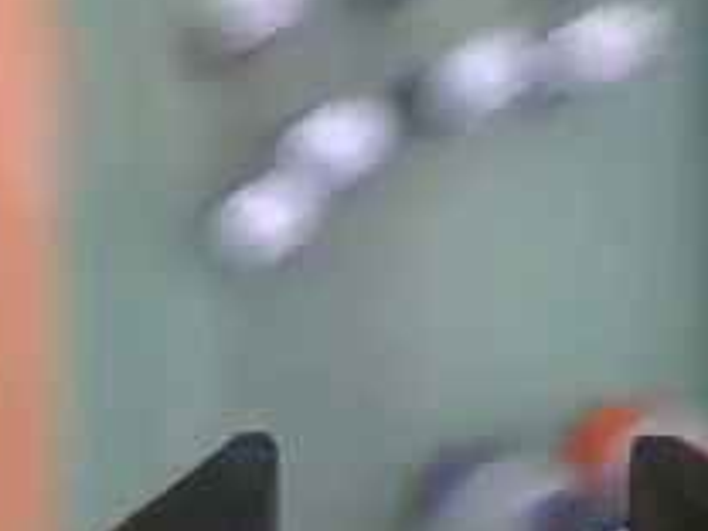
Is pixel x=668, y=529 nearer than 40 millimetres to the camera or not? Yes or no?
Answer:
no
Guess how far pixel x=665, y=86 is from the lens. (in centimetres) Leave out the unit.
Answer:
30.8
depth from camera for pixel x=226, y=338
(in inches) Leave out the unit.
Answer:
10.6
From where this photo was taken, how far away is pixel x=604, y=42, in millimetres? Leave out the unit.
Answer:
259
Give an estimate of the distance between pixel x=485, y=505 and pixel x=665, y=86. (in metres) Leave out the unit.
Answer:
0.133
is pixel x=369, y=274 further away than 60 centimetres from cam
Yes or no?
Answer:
no
